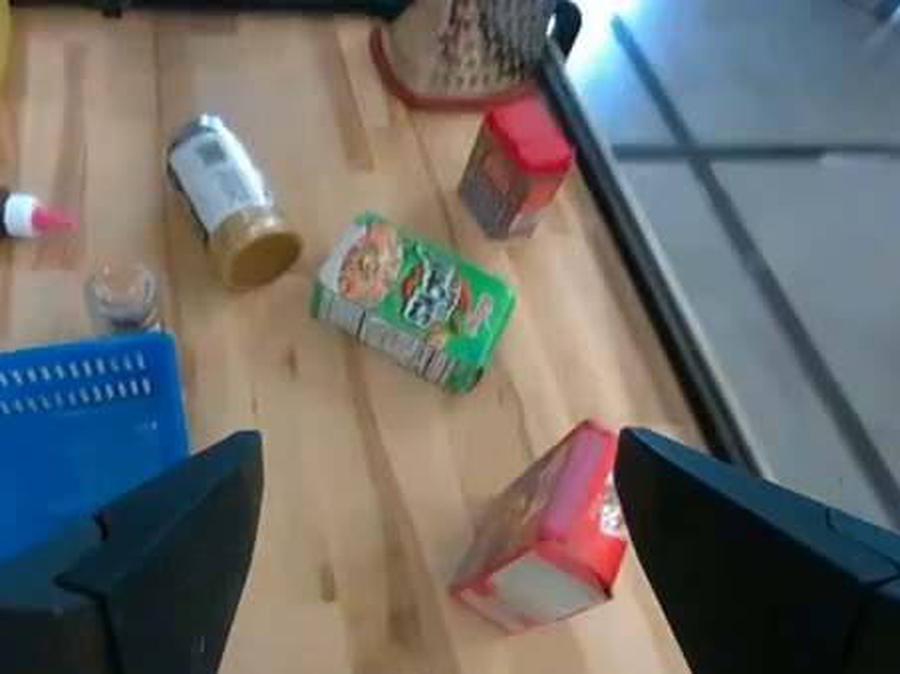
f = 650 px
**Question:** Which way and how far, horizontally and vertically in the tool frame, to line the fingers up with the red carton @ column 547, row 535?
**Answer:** It's 53 millimetres right and 112 millimetres down.

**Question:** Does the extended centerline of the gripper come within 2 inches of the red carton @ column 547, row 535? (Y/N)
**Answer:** N.

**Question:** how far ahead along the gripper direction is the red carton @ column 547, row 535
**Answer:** The red carton @ column 547, row 535 is 132 millimetres ahead.

